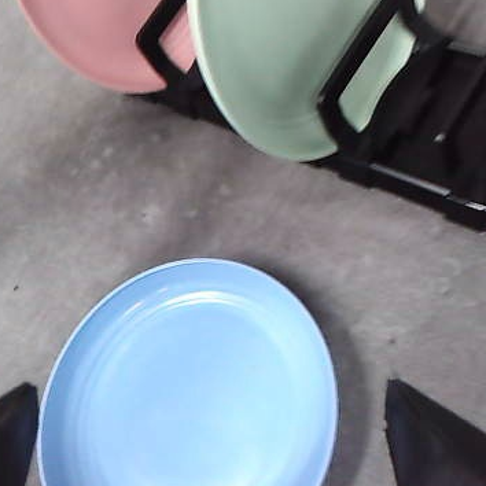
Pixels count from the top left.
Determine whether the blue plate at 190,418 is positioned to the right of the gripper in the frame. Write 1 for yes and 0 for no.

0

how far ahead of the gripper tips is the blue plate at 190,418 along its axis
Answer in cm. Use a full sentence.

The approach-axis offset between the TCP and the blue plate at 190,418 is 22.0 centimetres.

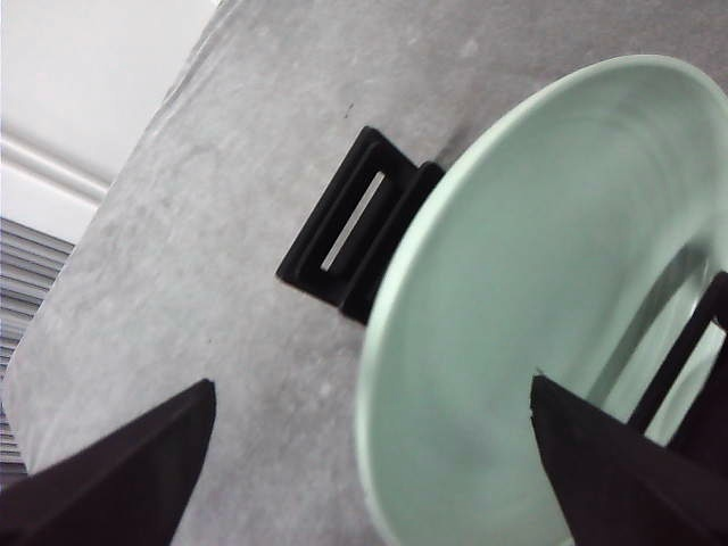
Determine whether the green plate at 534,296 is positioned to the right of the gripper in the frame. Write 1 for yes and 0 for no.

1

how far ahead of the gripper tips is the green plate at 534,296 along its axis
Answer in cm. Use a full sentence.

The approach-axis offset between the TCP and the green plate at 534,296 is 7.6 centimetres.

